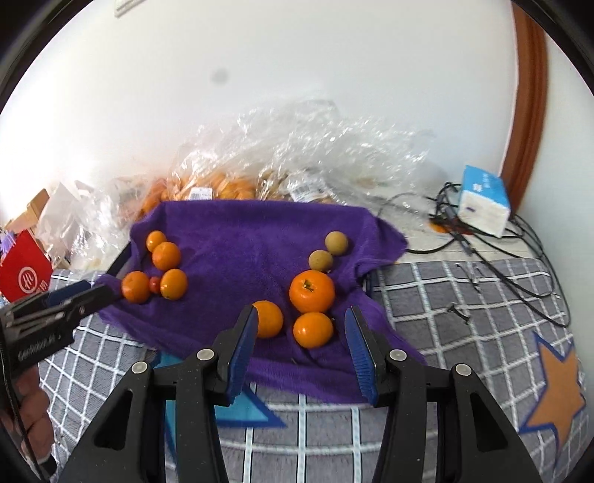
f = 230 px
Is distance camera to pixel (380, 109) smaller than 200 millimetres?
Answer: no
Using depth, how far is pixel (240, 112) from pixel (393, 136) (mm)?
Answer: The distance is about 266 millimetres.
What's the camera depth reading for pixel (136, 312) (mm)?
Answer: Pixel (136, 312) sits about 214 millimetres away.
